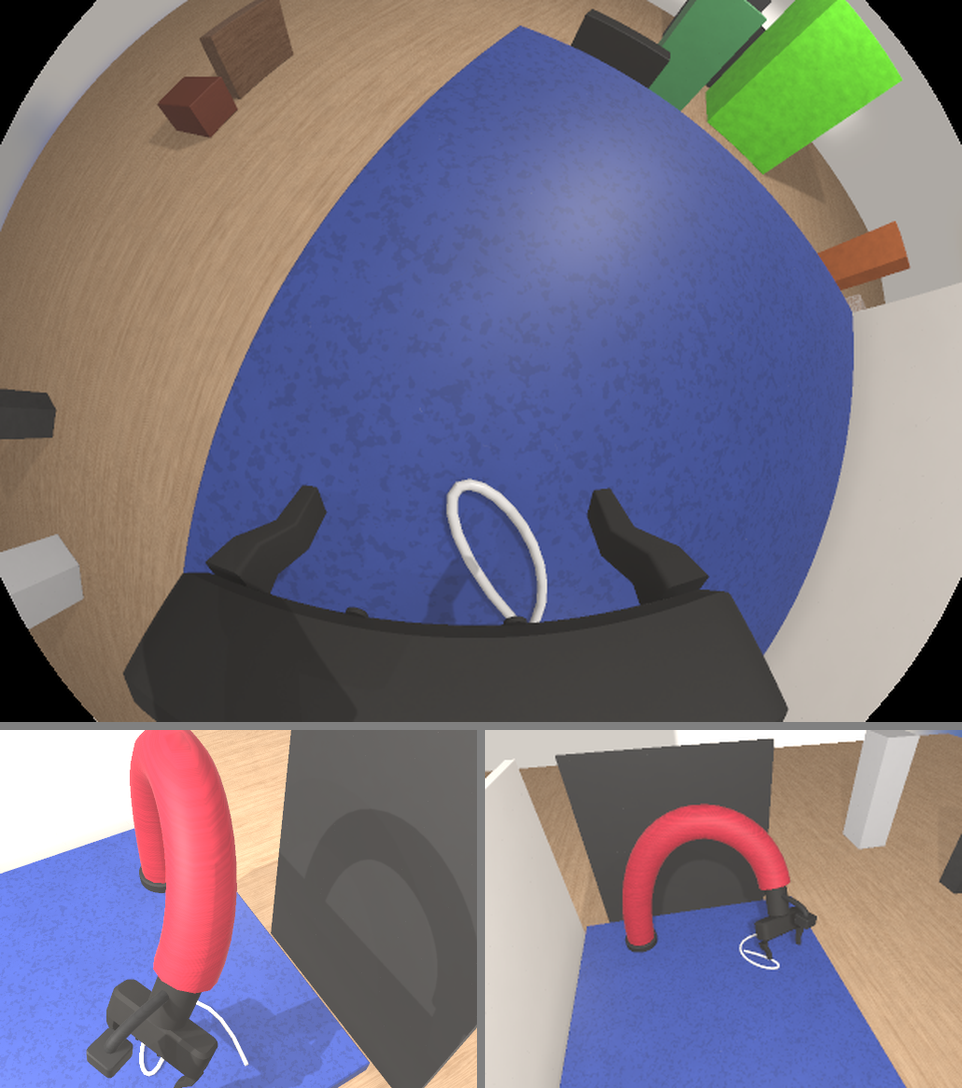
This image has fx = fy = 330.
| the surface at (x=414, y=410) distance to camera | 17 centimeters |
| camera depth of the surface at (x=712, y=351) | 21 centimeters |
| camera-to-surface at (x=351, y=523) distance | 15 centimeters |
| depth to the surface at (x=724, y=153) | 25 centimeters |
